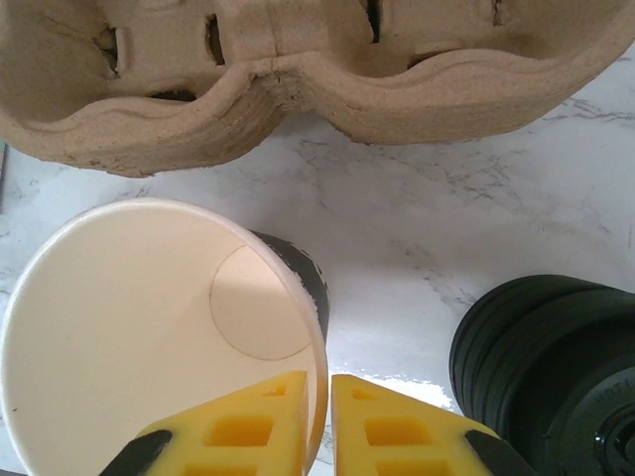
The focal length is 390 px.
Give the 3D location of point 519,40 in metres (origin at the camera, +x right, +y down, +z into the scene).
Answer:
(0.073, -0.073, 0.141)

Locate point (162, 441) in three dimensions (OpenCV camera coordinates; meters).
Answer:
(-0.024, 0.031, 0.061)

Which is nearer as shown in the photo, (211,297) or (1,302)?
(211,297)

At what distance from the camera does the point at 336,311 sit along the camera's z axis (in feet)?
0.65

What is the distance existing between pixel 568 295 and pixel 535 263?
3.8 centimetres

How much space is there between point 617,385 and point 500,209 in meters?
0.09

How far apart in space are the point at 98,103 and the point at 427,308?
0.16 m

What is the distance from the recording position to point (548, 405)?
0.13 meters

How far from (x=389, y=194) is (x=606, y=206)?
0.10m

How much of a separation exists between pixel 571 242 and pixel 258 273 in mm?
147

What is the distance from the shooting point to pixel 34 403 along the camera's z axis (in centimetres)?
10.4

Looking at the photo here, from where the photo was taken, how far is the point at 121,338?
0.432 feet

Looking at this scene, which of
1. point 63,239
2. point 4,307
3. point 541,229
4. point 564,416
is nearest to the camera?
point 63,239

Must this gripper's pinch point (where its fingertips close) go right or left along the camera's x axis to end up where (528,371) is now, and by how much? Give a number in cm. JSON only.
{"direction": "right", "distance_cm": 7.2}

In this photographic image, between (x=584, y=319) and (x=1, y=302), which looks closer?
(x=584, y=319)

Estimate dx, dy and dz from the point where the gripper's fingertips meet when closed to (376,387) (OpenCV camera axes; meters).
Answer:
(0.012, -0.005, -0.012)

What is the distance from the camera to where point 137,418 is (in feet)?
0.42

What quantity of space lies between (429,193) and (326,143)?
0.185 ft

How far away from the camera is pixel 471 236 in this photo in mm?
188

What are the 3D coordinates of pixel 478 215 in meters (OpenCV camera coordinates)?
(0.077, -0.012, 0.187)

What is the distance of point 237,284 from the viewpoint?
0.19 metres

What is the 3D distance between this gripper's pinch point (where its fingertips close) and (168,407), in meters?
0.07

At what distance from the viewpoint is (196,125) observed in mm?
119

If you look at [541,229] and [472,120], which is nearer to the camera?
[472,120]

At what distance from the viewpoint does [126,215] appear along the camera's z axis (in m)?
0.10

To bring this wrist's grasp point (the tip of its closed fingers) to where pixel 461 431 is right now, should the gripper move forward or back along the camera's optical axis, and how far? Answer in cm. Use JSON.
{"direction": "back", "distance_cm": 3.0}

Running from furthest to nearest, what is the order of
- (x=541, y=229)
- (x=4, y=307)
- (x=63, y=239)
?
(x=4, y=307)
(x=541, y=229)
(x=63, y=239)
